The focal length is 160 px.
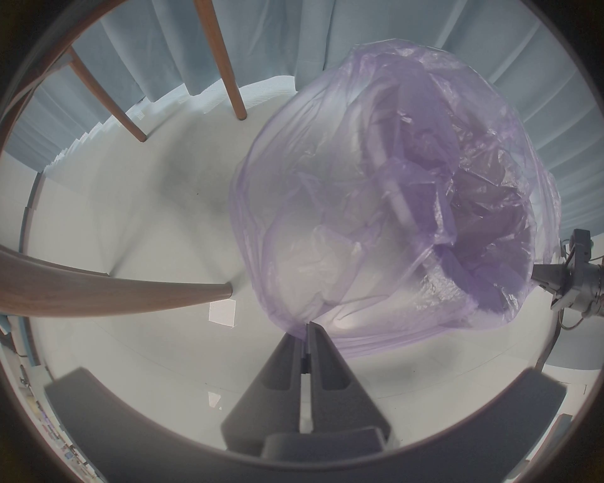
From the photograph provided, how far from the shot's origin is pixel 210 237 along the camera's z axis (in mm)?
301

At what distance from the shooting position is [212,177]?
0.323 m

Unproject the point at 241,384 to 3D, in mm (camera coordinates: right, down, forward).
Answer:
(-123, 291, 252)

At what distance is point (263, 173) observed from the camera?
0.983 feet

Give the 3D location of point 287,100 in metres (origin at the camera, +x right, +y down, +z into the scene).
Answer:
(-0.040, -0.402, 0.373)

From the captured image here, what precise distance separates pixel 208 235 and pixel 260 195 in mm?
133

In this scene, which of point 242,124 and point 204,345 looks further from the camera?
point 242,124

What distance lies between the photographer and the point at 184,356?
9.97 inches

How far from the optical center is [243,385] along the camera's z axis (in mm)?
252

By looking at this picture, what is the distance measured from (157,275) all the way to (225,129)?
388 millimetres

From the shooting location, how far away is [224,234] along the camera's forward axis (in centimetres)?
30.4

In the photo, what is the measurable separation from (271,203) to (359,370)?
1.240ft

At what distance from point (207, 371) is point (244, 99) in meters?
0.697

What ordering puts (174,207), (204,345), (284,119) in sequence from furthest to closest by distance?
(284,119) > (174,207) > (204,345)

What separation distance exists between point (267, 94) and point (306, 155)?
0.999ft

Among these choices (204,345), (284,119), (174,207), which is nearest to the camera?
(204,345)

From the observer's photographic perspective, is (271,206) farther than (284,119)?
No

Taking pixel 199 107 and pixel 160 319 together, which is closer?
pixel 160 319

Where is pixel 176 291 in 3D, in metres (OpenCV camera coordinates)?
(-0.125, 0.051, 0.134)

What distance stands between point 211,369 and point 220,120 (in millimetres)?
602

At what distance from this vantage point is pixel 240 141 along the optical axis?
1.122ft

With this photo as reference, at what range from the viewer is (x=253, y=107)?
14.33 inches

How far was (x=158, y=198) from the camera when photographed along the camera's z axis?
30.9cm
